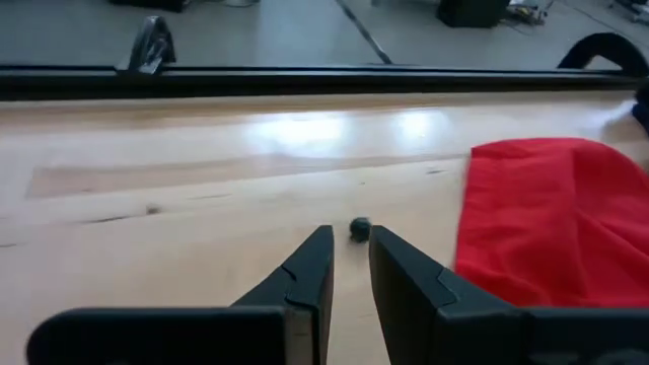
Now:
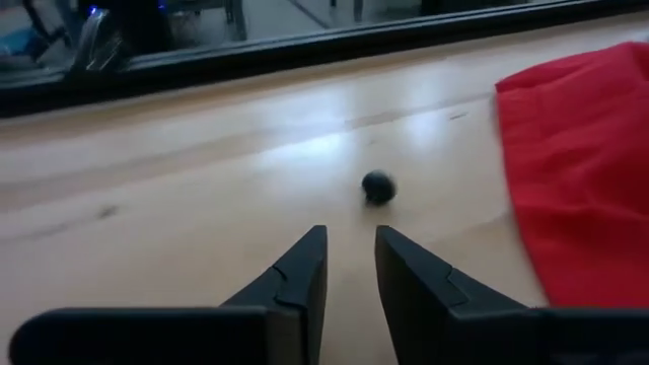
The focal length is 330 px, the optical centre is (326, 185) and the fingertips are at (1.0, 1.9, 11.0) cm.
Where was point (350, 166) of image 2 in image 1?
[342, 203]
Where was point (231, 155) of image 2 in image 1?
[249, 175]
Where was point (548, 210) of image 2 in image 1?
[477, 271]
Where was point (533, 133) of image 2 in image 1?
[487, 203]
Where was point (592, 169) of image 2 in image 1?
[516, 247]
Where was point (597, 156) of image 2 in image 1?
[524, 237]
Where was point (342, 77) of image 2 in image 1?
[347, 111]
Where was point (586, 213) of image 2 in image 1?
[502, 279]
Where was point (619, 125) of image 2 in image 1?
[545, 215]
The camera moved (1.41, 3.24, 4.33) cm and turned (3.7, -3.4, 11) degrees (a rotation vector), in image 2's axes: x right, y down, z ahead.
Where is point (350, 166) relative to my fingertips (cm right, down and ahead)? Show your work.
Same point in image 1: (342, 203)
Lens distortion: small
Without the rotation = (342, 203) rotated by (-3.7, 3.4, -11) degrees = (367, 219)
Disparity in y = 219 - 166 = 53 px
Pixels from centre = 219 - 185 = 34 px
Depth = (focal length * move down - pixels from centre * move ahead) / disparity = (330 * 3.24 - 34 * 4.33) / 53 = (1069.2 - 147.22) / 53 = 921.98 / 53 = 17.4 cm
Right of the camera = (x - centre x) * depth / focal length = (350 - 326) * 17.4 / 330 = 1.3 cm
Down from the camera = (y - centre y) * depth / focal length = (166 - 185) * 17.4 / 330 = -1.0 cm
Offset = (right, down, depth) - fingertips = (1.3, -1.0, 17.4) - (1.0, 1.9, 11.0) = (0.3, -2.9, 6.4) cm
Between the fingers? no
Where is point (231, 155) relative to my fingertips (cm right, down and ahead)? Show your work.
Same point in image 1: (249, 175)
Lens distortion: small
Without the rotation = (249, 175) rotated by (-3.7, 3.4, -11) degrees = (271, 209)
Disparity in y = 209 - 155 = 54 px
Pixels from centre = 209 - 185 = 24 px
Depth = (focal length * move down - pixels from centre * move ahead) / disparity = (330 * 3.24 - 24 * 4.33) / 54 = (1069.2 - 103.92) / 54 = 965.28 / 54 = 17.9 cm
Right of the camera = (x - centre x) * depth / focal length = (231 - 326) * 17.9 / 330 = -5.2 cm
Down from the camera = (y - centre y) * depth / focal length = (155 - 185) * 17.9 / 330 = -1.6 cm
Offset = (right, down, depth) - fingertips = (-5.2, -1.6, 17.9) - (1.0, 1.9, 11.0) = (-6.2, -3.5, 6.9) cm
Between the fingers? no
